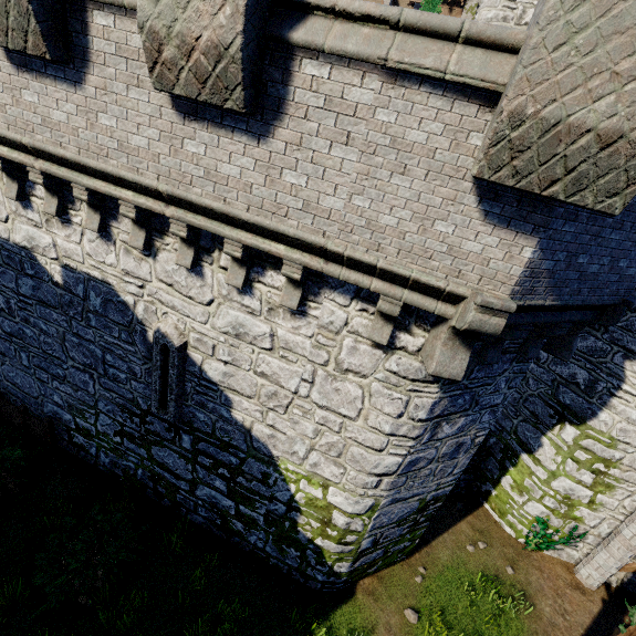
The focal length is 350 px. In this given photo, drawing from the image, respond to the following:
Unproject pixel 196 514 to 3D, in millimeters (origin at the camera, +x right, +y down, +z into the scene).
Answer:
(-3162, 5099, 9333)

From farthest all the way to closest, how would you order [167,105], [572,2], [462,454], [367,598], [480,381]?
[367,598] > [462,454] > [480,381] > [167,105] > [572,2]

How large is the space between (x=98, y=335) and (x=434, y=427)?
23.8 ft

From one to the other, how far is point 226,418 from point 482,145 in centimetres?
659

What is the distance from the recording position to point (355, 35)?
12.0ft

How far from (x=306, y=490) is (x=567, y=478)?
758 centimetres

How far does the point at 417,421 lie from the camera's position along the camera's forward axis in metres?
6.14

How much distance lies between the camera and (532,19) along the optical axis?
10.8 ft

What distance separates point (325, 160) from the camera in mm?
4283

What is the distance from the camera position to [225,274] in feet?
19.9

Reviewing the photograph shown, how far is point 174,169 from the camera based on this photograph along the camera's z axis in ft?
16.5

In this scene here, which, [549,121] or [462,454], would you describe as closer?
[549,121]

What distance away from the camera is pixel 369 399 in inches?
239

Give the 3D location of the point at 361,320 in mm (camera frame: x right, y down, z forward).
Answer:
(672, 29, 5538)

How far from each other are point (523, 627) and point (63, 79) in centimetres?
1503

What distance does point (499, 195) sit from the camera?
3.89 m

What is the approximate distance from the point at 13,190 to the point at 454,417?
369 inches

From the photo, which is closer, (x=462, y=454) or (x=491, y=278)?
(x=491, y=278)

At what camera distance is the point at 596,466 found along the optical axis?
373 inches

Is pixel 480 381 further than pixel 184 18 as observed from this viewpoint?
Yes

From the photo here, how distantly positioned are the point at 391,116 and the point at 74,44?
4.54m

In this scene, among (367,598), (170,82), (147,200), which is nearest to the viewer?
(170,82)

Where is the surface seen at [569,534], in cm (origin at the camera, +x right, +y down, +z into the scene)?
(733, 632, 1058)
